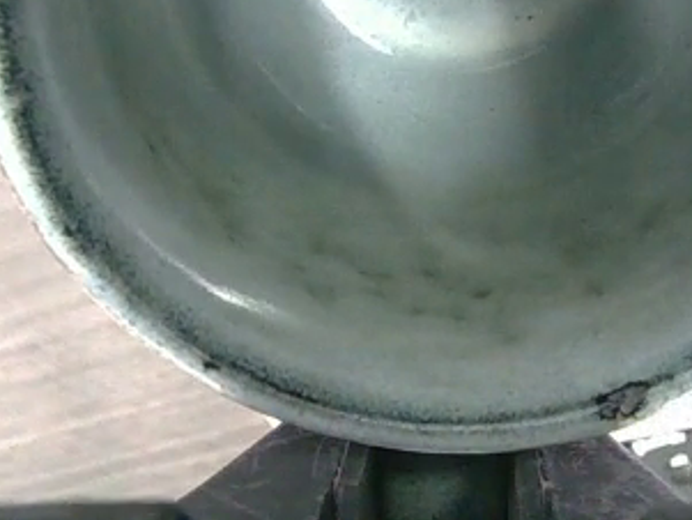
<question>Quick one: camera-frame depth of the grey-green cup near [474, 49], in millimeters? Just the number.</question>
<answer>117</answer>
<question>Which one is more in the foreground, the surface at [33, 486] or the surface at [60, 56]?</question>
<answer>surface at [60, 56]</answer>
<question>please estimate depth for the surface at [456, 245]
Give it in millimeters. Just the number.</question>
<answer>105</answer>
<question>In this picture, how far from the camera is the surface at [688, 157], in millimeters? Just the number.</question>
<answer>96</answer>
